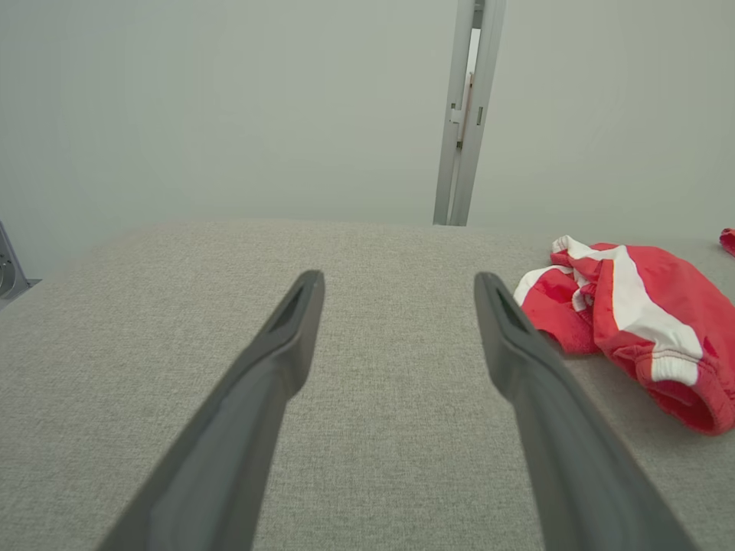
In this picture, how far from the camera is pixel x=162, y=278? I need it in cm. -> Around 38.3 cm
Is pixel x=100, y=138 less than 33 cm from the camera? -> No
Please report the distance between the lens and pixel x=453, y=415. I need it in cm. -> Around 24.6 cm
Looking at this photo, what's the depth of pixel x=390, y=53? I need it in cm. -> Around 68.8 cm
For this image, determine the depth of pixel x=664, y=85. I need it in cm. -> Around 69.5 cm
